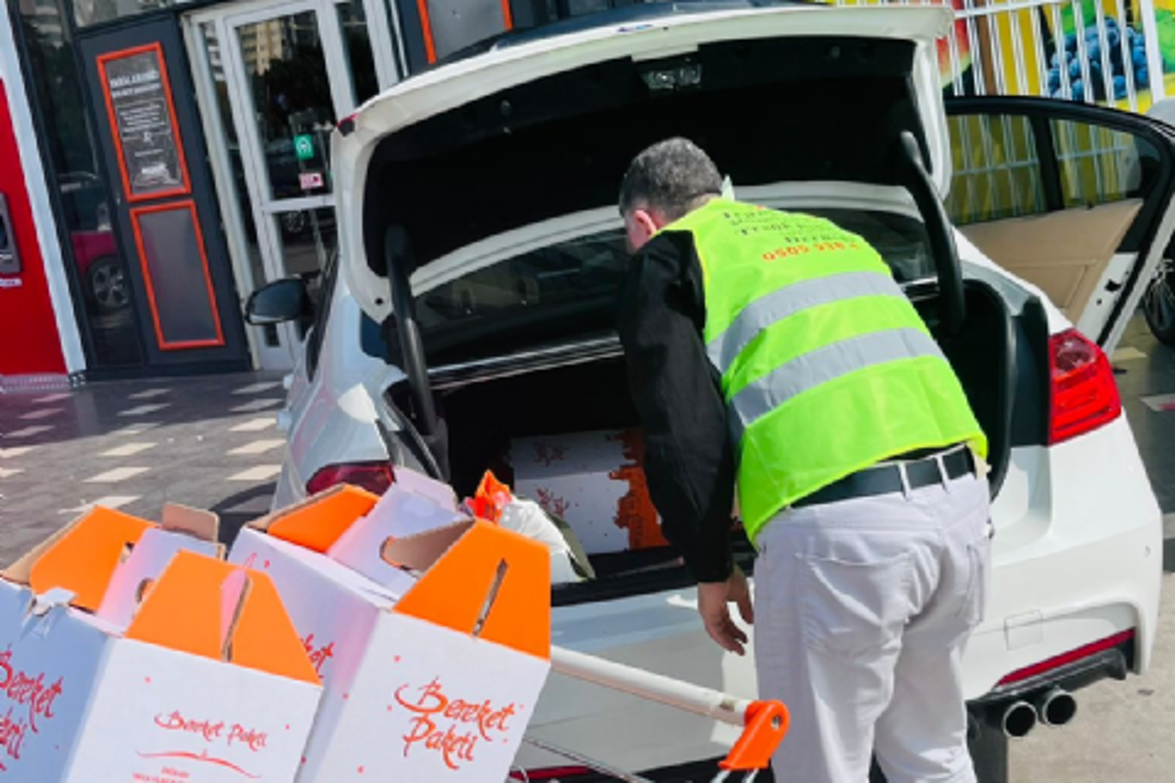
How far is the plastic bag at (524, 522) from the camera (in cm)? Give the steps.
Opposite edges: (477, 484), (588, 579)
True size ≈ 31.9 cm
Apparent size = sqrt((588 - 477)^2 + (579 - 484)^2) = 146 px
Focal length ≈ 1390 px
Depth = focal length * true size / apparent size = 1390 * 31.9 / 146 = 303.7 cm
